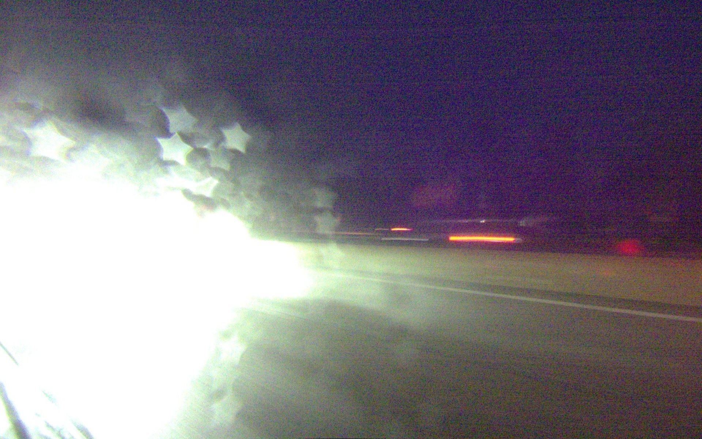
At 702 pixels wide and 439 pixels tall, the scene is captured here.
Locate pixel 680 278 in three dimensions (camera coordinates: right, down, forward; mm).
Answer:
(5926, 1029, 6455)

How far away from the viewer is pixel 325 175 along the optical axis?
7.50 ft

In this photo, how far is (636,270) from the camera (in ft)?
22.6

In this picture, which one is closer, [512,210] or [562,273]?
[562,273]

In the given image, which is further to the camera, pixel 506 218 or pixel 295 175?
pixel 506 218

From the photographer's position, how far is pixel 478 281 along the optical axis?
876cm

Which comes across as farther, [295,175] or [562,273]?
[562,273]

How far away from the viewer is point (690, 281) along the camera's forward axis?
6367mm

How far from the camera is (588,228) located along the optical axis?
82.0ft

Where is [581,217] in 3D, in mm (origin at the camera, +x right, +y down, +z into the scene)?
(16354, -76, 25268)

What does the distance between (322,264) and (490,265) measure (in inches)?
223

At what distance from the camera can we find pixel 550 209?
25759mm

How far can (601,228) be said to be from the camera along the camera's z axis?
24471 mm

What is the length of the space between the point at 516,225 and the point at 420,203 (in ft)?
22.7

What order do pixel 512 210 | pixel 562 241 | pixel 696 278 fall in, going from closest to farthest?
1. pixel 696 278
2. pixel 562 241
3. pixel 512 210

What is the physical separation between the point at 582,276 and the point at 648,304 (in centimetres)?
118

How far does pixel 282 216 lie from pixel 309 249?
50266 mm

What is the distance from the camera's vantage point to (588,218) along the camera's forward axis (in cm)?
2501

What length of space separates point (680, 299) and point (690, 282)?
0.35m

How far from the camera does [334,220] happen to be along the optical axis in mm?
71391

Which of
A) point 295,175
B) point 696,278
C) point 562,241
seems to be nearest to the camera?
point 295,175

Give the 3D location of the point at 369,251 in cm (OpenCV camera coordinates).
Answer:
(75, 100, 1137)

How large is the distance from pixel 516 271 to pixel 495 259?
1.70ft
